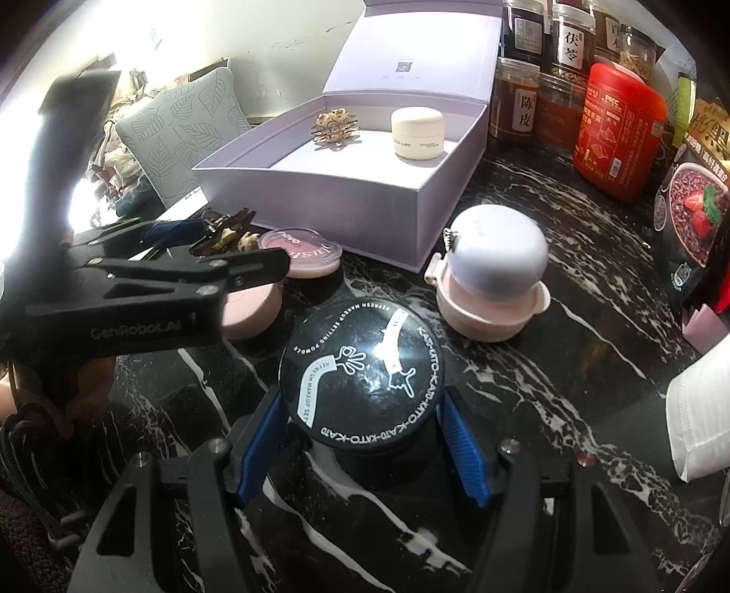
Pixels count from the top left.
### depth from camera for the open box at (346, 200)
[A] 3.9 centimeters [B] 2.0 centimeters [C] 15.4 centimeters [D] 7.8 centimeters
C

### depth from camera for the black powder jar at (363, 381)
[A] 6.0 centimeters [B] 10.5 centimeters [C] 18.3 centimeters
B

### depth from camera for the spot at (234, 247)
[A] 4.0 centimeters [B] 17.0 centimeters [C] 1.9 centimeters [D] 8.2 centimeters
B

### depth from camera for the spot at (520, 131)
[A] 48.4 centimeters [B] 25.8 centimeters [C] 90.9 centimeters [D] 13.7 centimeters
B

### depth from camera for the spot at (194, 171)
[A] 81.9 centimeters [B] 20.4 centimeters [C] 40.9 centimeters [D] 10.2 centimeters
B

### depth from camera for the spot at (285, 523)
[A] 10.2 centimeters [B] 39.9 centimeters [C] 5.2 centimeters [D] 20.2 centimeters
A

